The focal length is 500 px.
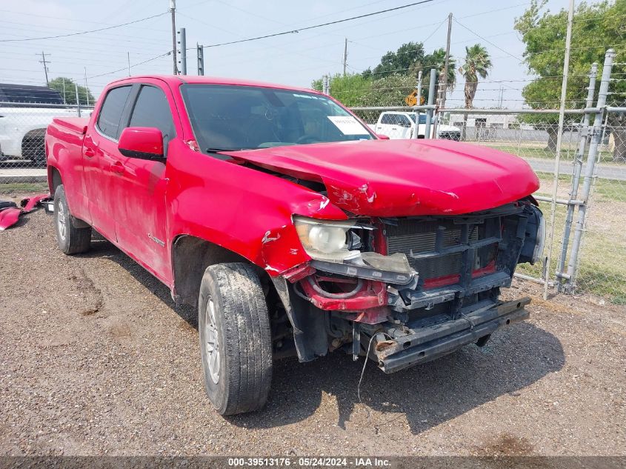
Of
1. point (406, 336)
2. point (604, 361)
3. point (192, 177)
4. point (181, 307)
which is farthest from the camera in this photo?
point (181, 307)

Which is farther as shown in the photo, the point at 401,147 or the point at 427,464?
the point at 401,147

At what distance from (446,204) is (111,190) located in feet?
9.77

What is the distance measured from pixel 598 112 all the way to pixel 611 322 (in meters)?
1.99

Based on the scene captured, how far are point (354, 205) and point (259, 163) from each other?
2.06 feet

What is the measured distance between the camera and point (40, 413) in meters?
2.91

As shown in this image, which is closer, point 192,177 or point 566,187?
point 192,177

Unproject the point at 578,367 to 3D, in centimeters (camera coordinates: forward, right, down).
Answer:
(375, 199, 100)

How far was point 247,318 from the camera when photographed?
268 centimetres

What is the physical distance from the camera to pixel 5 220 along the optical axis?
7469mm

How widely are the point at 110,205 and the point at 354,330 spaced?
8.88ft

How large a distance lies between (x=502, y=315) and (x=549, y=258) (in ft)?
6.89

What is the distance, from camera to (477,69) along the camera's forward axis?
4762cm

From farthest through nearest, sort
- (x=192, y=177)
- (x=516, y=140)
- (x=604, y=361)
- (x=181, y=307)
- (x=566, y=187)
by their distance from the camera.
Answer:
(x=566, y=187)
(x=516, y=140)
(x=181, y=307)
(x=604, y=361)
(x=192, y=177)

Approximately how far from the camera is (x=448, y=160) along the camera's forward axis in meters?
2.90

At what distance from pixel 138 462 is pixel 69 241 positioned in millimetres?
4032

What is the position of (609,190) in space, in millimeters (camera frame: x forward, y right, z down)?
(14031, 8334, -1250)

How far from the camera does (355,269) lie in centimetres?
238

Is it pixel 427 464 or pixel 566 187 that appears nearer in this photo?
pixel 427 464

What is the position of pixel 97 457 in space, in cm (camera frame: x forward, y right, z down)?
(257, -111, 115)

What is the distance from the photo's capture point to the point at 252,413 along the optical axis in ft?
9.76

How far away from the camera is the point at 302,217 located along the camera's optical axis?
7.95ft

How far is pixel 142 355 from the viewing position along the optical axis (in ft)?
12.0
